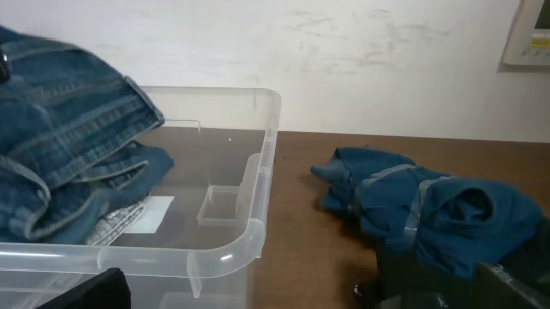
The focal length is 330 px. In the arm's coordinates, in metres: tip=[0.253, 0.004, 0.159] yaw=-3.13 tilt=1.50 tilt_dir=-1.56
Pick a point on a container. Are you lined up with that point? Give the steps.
Container: at (185, 264)
Where the gripper would land if it went straight down: below the image
Offset right in the image ≈ -0.044 m
Offset up in the image ≈ 0.044 m
Image right, in the arm's axes = (cos(yaw), sin(yaw)) = (cos(-3.13), sin(-3.13)) = (-1.000, -0.012)
Image up, in the arm's axes = (-sin(yaw), cos(yaw)) = (0.012, -1.000)
Move = offset right × image right + offset up × image up = -0.044 × (-1.000, -0.012) + 0.044 × (0.012, -1.000) = (0.045, -0.043) m
Goal = tip + move = (0.253, 0.004) + (0.045, -0.043) = (0.298, -0.039) m
Distance to move = √(0.045² + (-0.043)²) = 0.062 m
Lined up (within 0.02 m)? 0.062 ≥ 0.02, so no
